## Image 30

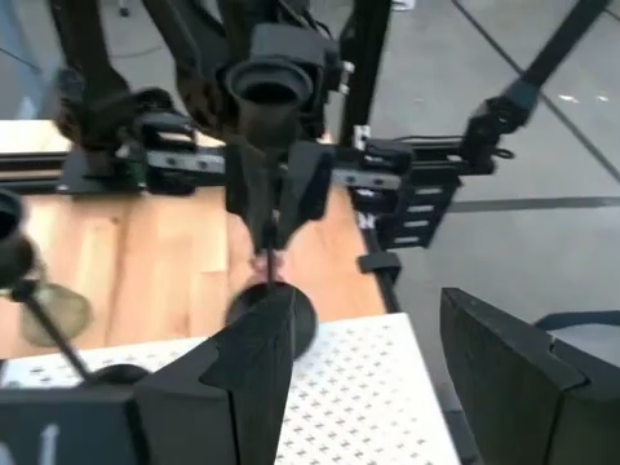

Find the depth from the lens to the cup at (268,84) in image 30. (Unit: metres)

0.18

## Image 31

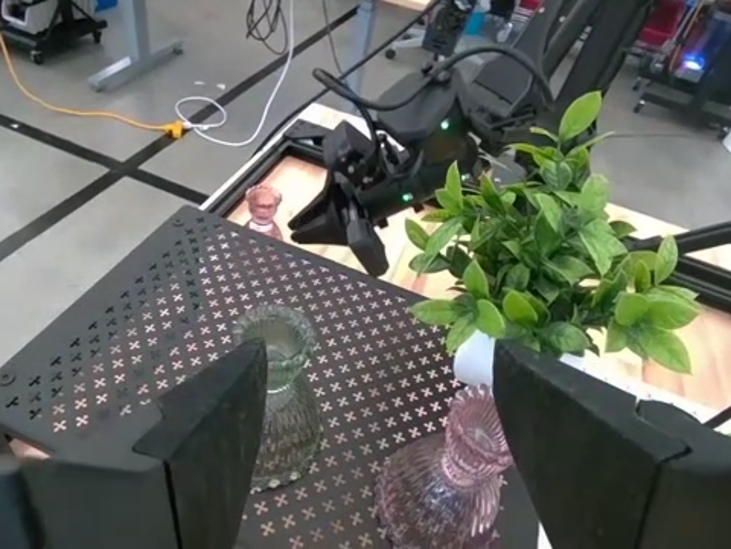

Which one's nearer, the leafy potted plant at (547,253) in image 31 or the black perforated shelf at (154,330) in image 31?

leafy potted plant

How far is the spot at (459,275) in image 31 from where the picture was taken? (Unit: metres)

0.28

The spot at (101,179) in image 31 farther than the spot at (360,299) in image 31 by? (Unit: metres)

1.56

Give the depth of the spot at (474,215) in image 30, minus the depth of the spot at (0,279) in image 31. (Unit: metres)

0.44

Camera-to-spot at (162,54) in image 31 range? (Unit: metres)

2.76

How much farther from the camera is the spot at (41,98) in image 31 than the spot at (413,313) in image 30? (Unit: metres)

0.71

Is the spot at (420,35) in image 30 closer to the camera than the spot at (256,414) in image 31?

no

